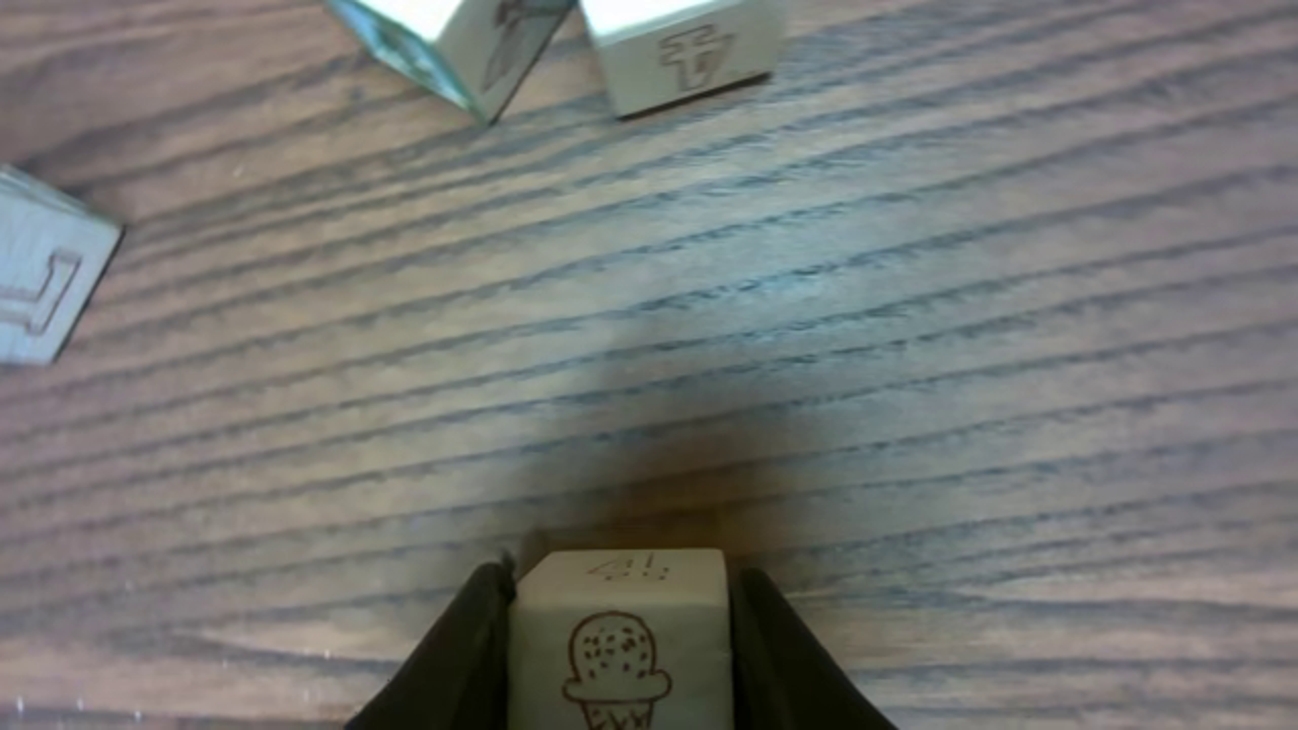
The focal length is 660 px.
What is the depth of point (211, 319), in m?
0.128
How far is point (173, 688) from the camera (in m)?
0.122
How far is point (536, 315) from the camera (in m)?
0.122
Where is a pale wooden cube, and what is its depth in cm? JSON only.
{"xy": [619, 615], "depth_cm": 8.4}
